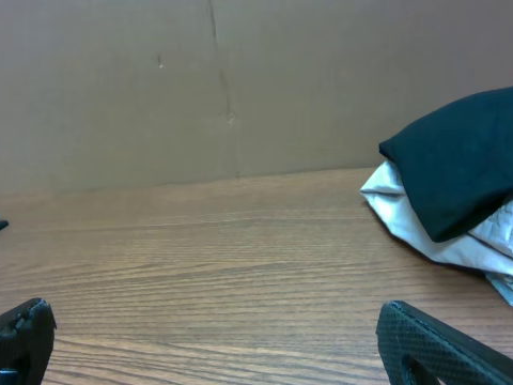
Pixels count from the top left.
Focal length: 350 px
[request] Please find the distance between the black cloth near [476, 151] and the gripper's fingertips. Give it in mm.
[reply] Approx. 311 mm.
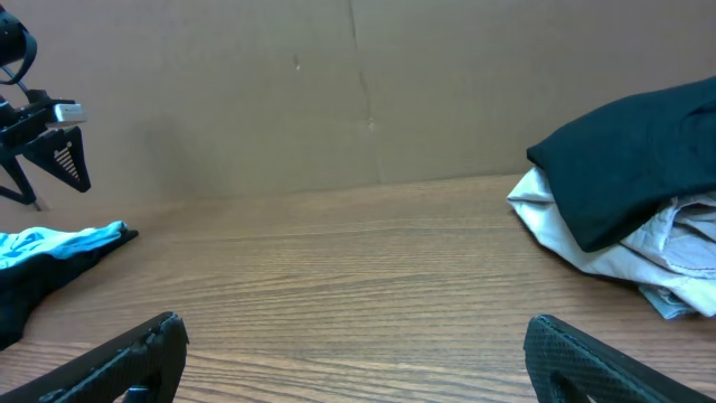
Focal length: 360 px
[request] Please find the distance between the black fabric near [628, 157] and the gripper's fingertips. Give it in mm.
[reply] Approx. 311 mm.
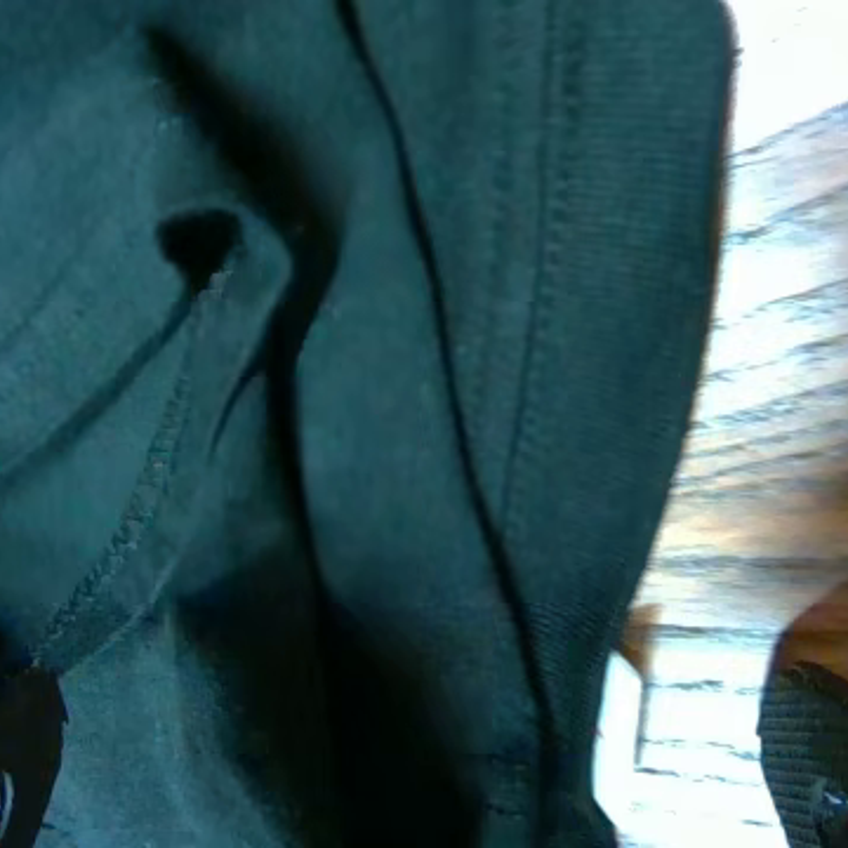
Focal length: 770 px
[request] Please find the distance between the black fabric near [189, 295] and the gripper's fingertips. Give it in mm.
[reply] Approx. 62 mm.
